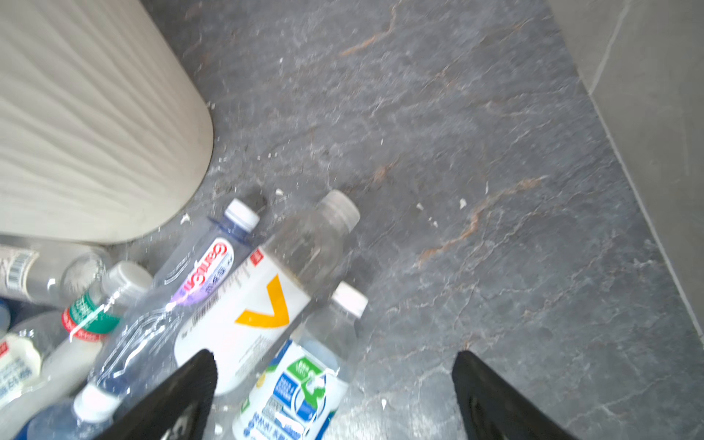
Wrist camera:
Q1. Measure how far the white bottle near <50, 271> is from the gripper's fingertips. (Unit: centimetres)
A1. 28.5 cm

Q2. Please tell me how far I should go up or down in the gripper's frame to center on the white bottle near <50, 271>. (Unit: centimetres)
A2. down 4.9 cm

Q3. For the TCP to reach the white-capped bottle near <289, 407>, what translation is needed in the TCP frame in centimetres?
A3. left 3.2 cm, down 10.5 cm and forward 4.1 cm

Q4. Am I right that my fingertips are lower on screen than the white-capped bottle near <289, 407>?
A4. no

